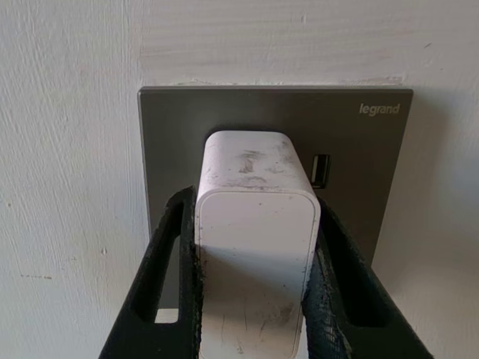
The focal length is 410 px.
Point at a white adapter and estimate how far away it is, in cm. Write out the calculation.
Pixel: (255, 251)
Edge pixels: (201, 261), (312, 261)
Apparent span = 312 − 201 = 111 px
Physical span ≈ 2.8 cm
Depth = focal length × physical span / apparent span = 410 × 2.8 / 111 = 10.3 cm
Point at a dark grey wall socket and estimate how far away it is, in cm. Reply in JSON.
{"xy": [375, 139], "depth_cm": 13.8}
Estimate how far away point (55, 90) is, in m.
0.144
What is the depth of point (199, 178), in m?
0.143
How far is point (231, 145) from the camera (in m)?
0.121
